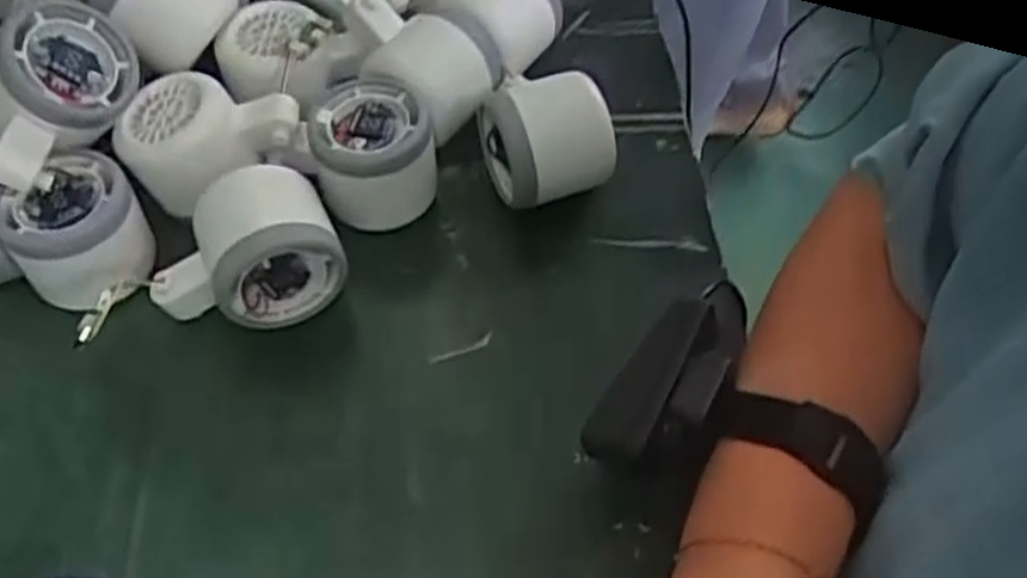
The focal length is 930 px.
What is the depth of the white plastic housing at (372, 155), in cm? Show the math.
Edges: (372, 79), (372, 232)
Actual size ≈ 7.6 cm
Size in pixels = 232 - 79 = 153 px
Distance = focal length × actual size / size in pixels = 930 × 7.6 / 153 = 46.2 cm
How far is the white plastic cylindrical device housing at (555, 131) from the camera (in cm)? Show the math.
Edges: (479, 139), (615, 139)
Actual size ≈ 7.0 cm
Size in pixels = 615 - 479 = 136 px
Distance = focal length × actual size / size in pixels = 930 × 7.0 / 136 = 47.9 cm
